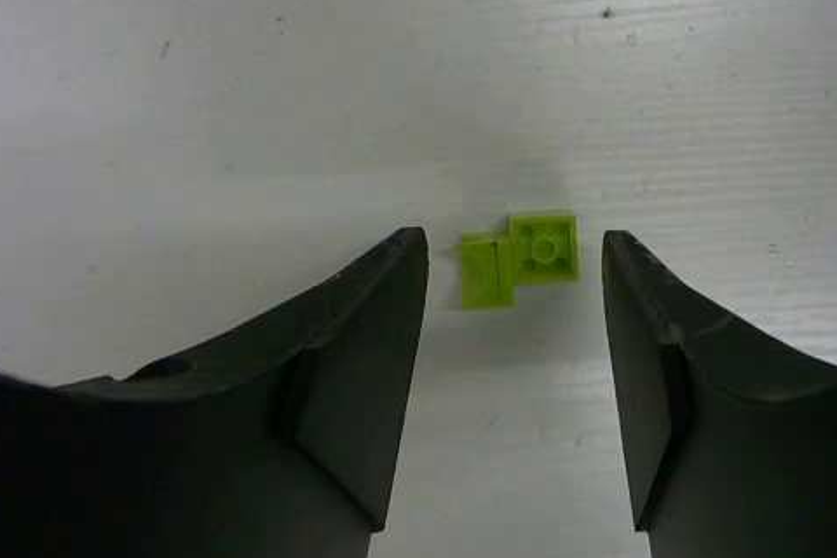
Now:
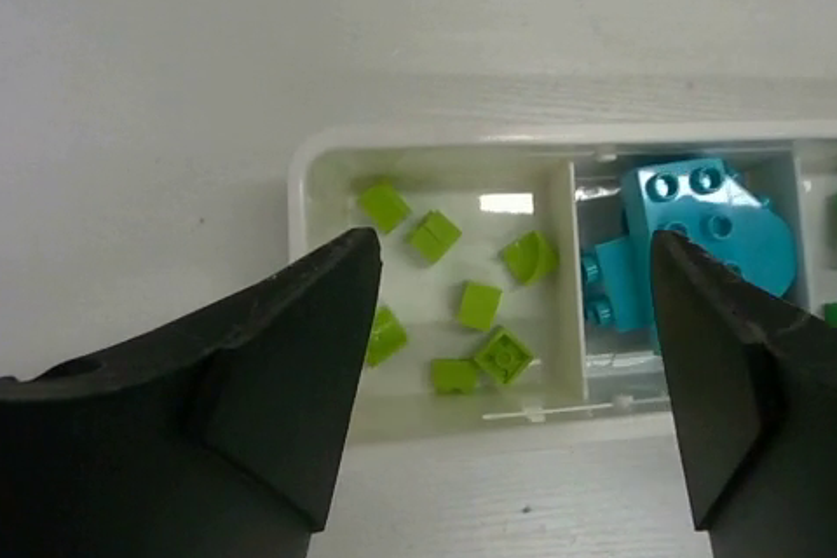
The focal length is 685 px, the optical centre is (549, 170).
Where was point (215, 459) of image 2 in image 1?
on the gripper
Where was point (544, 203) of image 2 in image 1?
out of view
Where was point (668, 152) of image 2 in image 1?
out of view
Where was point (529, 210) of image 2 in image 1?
out of view
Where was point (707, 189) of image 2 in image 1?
out of view
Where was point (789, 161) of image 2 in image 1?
out of view
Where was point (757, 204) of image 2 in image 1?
out of view
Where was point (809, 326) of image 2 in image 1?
on the gripper
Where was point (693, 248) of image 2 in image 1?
on the gripper
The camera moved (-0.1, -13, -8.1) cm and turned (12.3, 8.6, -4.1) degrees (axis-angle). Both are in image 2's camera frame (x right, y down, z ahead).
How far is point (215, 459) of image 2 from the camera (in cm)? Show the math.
Same point in image 1: it moves with the camera, so can't triangulate
Depth by eye ≈ 7.6 cm
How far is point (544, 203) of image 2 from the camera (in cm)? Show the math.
Same point in image 1: out of view, so can't triangulate
Depth by eye ≈ 27.0 cm
